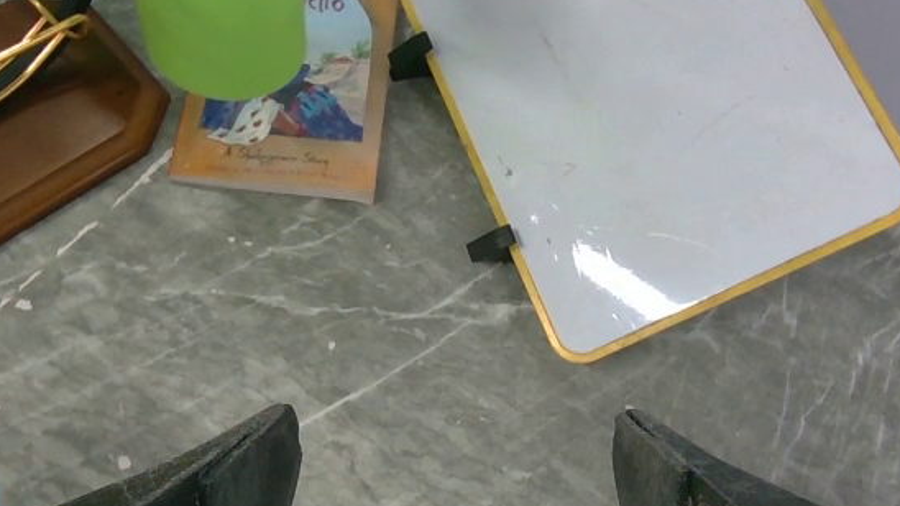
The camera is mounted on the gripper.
How far left or right should I steer the arm to line up with the small book?
=> 11.2 cm left
Does the white board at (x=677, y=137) lie left or right of the jaws?
=> right
Forward distance along the gripper's pointing direction, fingertips to the white board?
=> around 24.4 cm
From the fingertips, how far forward (along the gripper axis) is the small book?
=> around 28.7 cm
